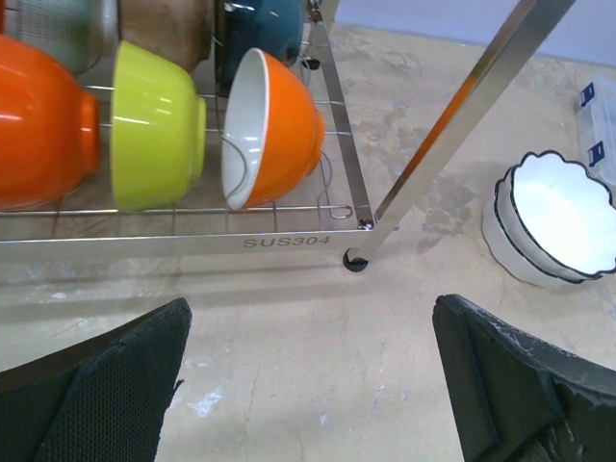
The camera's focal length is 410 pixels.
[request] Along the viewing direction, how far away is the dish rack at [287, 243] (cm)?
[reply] 31.1
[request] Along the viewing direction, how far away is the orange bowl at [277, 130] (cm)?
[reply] 26.6
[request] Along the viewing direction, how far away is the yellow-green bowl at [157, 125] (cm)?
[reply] 25.3
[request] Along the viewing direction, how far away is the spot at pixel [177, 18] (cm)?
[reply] 31.0
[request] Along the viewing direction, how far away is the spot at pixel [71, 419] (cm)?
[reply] 8.2
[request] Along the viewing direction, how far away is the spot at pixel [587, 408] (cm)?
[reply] 6.0
